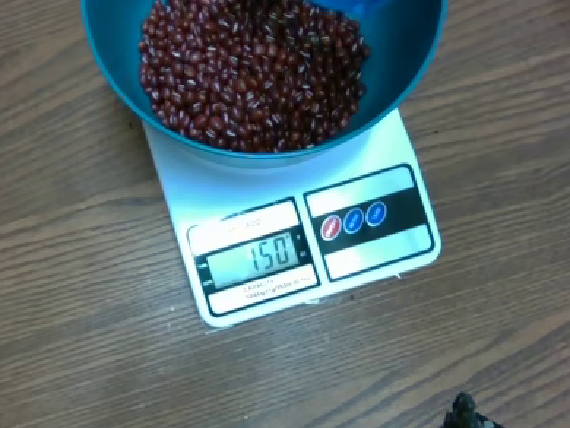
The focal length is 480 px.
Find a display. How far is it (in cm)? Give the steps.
Location: (263, 256)
Edges: (212, 272), (294, 247)
Size in pixels = √((294 − 212)² + (272 − 247)²) = 86 px
Physical size ≈ 5.1 cm
Depth = focal length × physical size / size in pixels = 480 × 5.1 / 86 = 28.5 cm
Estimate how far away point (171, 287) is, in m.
0.299
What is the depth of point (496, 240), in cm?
30.0
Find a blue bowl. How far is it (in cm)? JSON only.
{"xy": [402, 27], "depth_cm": 23.5}
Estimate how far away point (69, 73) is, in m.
0.319
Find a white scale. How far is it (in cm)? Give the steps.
Location: (301, 228)
Edges: (176, 229), (415, 157)
Size in pixels = √((415 − 176)² + (229 − 157)²) = 250 px
Physical size ≈ 15.1 cm
Depth = focal length × physical size / size in pixels = 480 × 15.1 / 250 = 29.0 cm
